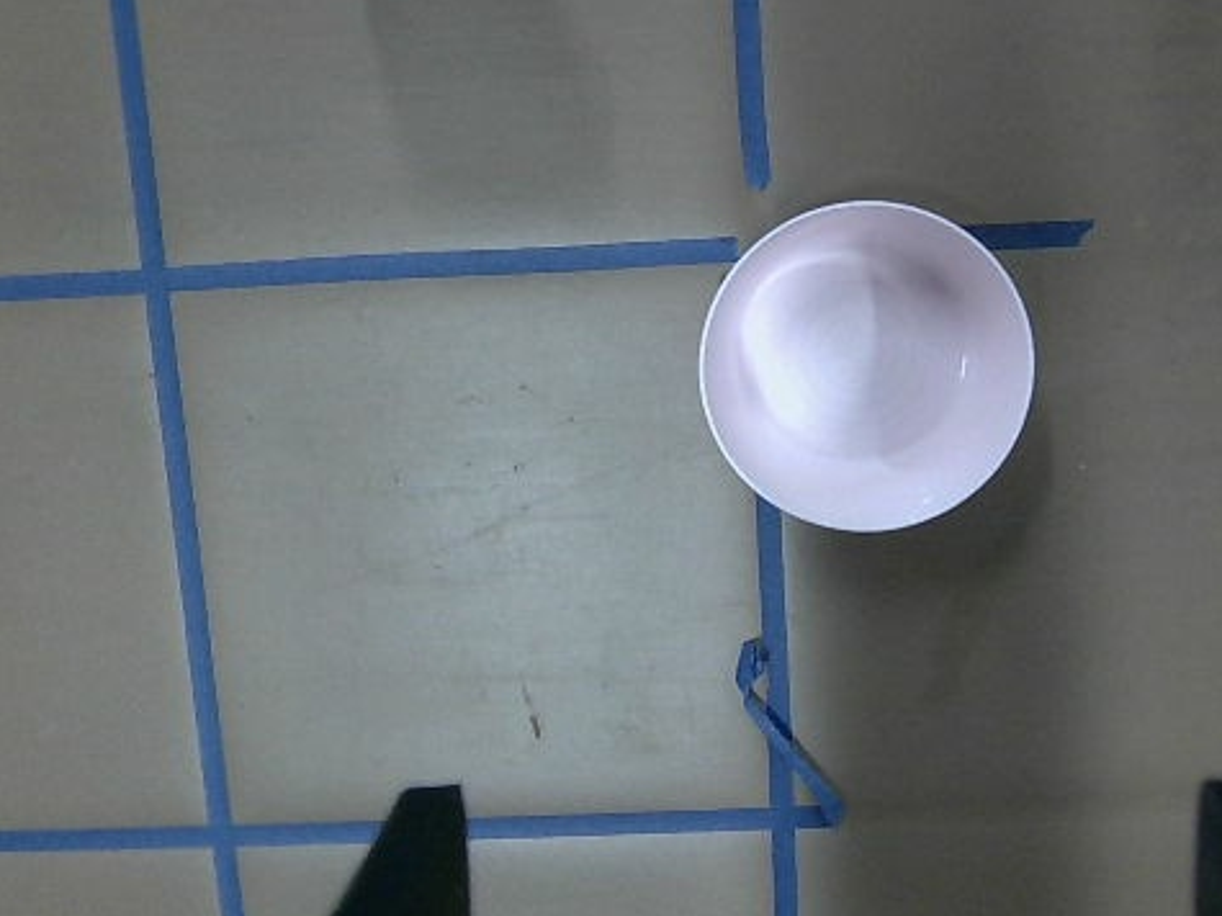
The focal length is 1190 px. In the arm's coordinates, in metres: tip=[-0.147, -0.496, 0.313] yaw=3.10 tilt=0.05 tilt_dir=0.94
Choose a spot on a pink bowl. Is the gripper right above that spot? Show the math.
Pink bowl: at (868, 364)
Where the gripper would land: (800, 394)
Offset right in the image: about 0.027 m
Offset up in the image: about 0.012 m
Image right, in the arm's axes = (cos(yaw), sin(yaw)) = (cos(3.10), sin(3.10)) = (-0.999, 0.042)
Image up, in the arm's axes = (-sin(yaw), cos(yaw)) = (-0.042, -0.999)
Move = offset right * image right + offset up * image up = 0.027 * (-0.999, 0.042) + 0.012 * (-0.042, -0.999) = (-0.027, -0.011) m
Goal = tip + move = (-0.147, -0.496) + (-0.027, -0.011) = (-0.174, -0.507) m
Distance to move = sqrt((-0.027)^2 + (-0.011)^2) = 0.029 m
Lined up (within 0.02 m)? 0.029 >= 0.02, so no
